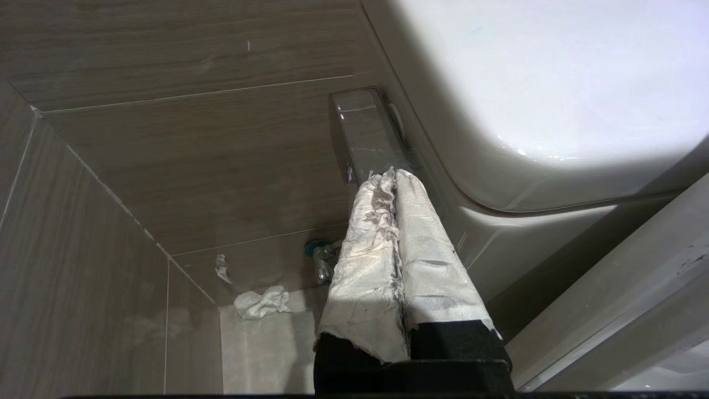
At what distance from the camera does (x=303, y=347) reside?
0.81m

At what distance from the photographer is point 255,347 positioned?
0.83m
